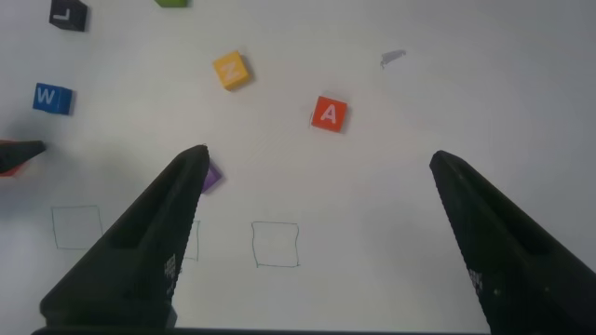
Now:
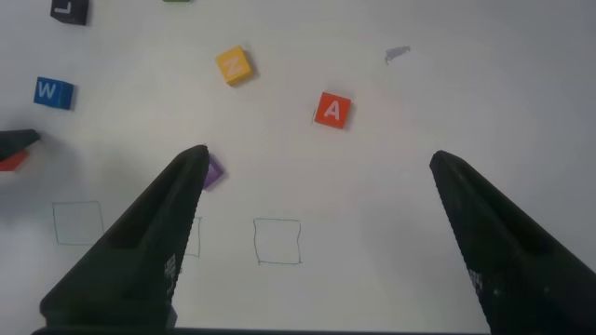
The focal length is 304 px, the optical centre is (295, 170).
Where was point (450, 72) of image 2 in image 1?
[445, 75]
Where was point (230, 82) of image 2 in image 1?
[227, 86]
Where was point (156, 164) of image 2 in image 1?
[155, 168]
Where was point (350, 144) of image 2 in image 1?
[347, 147]
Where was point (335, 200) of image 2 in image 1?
[333, 203]
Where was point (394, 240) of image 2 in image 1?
[391, 242]
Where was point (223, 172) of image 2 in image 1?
[221, 176]
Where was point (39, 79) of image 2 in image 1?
[38, 85]
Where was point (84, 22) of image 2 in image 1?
[82, 28]
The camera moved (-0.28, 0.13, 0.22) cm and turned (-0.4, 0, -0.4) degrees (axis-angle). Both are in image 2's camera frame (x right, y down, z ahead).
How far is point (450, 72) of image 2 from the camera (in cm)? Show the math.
In image 1: (445, 75)
Lens distortion: small
Corrected for the turn = (445, 75) rotated by (0.4, 0, 0.4) degrees = (446, 74)
Parallax in x = 446 - 450 = -4 px, too small to triangulate
Depth: about 31.1 cm
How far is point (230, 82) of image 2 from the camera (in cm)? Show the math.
In image 1: (227, 86)
Lens distortion: small
Corrected for the turn = (227, 86) rotated by (0.4, 0, 0.4) degrees = (227, 83)
Parallax in x = 227 - 230 = -3 px, too small to triangulate
Depth: about 31.4 cm
